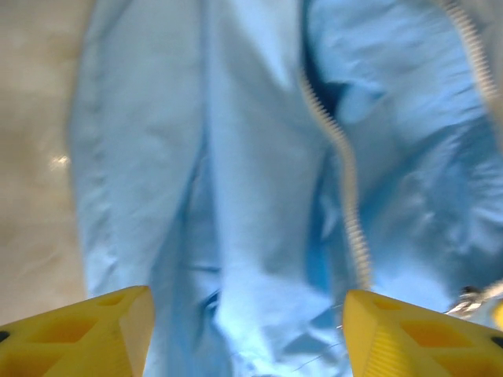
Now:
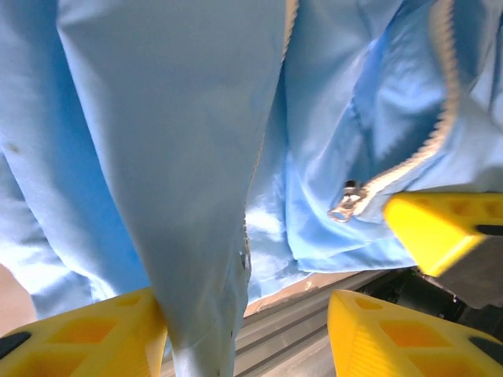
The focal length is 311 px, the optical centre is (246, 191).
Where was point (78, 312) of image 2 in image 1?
on the gripper
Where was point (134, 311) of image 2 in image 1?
on the gripper
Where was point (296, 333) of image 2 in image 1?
out of view
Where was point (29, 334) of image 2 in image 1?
on the gripper
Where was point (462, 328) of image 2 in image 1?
on the gripper
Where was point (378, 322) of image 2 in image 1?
on the gripper
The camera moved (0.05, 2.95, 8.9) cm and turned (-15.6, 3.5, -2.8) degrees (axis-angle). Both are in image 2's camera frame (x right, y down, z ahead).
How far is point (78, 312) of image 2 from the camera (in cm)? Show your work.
Same point in image 1: it moves with the camera, so can't triangulate
Estimated depth ≈ 7.4 cm
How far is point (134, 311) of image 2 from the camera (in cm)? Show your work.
Same point in image 1: it moves with the camera, so can't triangulate
Estimated depth ≈ 7.5 cm
